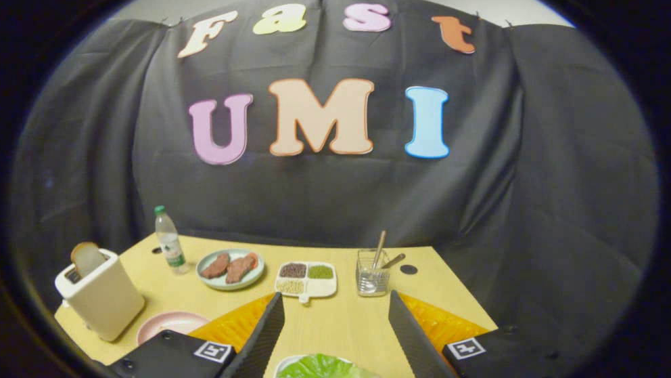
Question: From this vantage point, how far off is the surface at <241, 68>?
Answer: About 27 inches

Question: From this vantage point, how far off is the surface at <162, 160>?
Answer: About 30 inches

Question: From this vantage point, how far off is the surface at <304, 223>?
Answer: About 32 inches

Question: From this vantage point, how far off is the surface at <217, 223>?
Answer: About 33 inches

